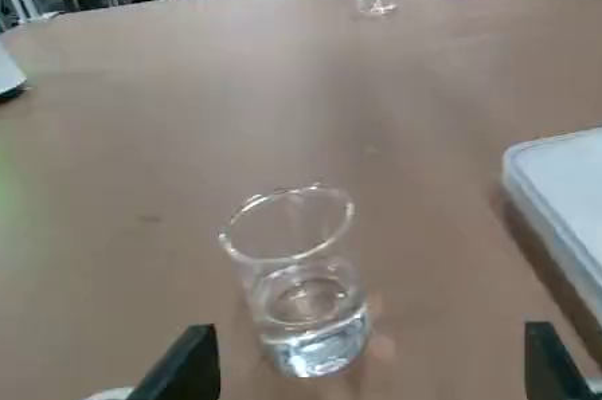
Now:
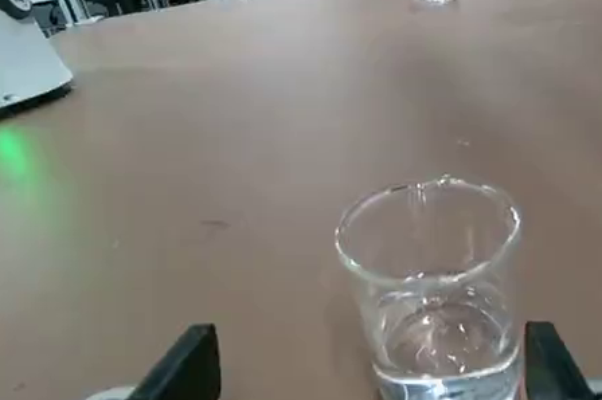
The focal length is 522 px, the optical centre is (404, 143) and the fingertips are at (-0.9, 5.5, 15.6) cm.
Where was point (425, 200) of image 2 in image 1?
[299, 202]
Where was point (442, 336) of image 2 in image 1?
[310, 303]
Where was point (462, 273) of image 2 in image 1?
[307, 252]
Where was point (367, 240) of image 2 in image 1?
[251, 234]
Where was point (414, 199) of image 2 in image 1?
[290, 202]
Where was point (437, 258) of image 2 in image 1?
[303, 244]
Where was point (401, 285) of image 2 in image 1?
[277, 266]
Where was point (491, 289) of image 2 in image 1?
[346, 266]
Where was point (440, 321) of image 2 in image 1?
[312, 292]
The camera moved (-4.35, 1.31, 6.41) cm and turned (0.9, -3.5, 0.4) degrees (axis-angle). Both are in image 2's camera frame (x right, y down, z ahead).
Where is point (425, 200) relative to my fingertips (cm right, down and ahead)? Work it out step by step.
Same point in image 1: (299, 202)
Lens distortion: small
With the camera's turn undone = (299, 202) rotated by (-0.9, 3.5, -0.4) degrees = (332, 210)
Disparity in x = 332 - 425 = -93 px
Pixels from centre = 332 - 404 = -72 px
Depth = (focal length × move right - pixels from centre × move ahead) / disparity = (522 × (-4.35) - (-72) × 6.41) / (-93) = (-2270.7 - (-461.52)) / (-93) = -1809.18 / (-93) = 19.5 cm
Right of the camera = (x - centre x) × depth / focal length = (425 - 404) × 19.5 / 522 = 0.8 cm
Down from the camera = (y - centre y) × depth / focal length = (200 - 143) × 19.5 / 522 = 2.1 cm
Offset = (right, down, depth) - fingertips = (0.8, 2.1, 19.5) - (-0.9, 5.5, 15.6) = (1.7, -3.4, 3.9) cm
Would closing now pinch that exact spot? no
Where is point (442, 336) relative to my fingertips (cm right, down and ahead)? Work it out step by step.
Same point in image 1: (310, 303)
Lens distortion: small
With the camera's turn undone = (310, 303) rotated by (-0.9, 3.5, -0.4) degrees = (343, 311)
Disparity in x = 343 - 442 = -99 px
Pixels from centre = 343 - 404 = -61 px
Depth = (focal length × move right - pixels from centre × move ahead) / disparity = (522 × (-4.35) - (-61) × 6.41) / (-99) = (-2270.7 - (-391.01)) / (-99) = -1879.69 / (-99) = 19.0 cm
Right of the camera = (x - centre x) × depth / focal length = (442 - 404) × 19.0 / 522 = 1.4 cm
Down from the camera = (y - centre y) × depth / focal length = (336 - 143) × 19.0 / 522 = 7.0 cm
Offset = (right, down, depth) - fingertips = (1.4, 7.0, 19.0) - (-0.9, 5.5, 15.6) = (2.3, 1.5, 3.4) cm
Would closing now pinch that exact spot? no
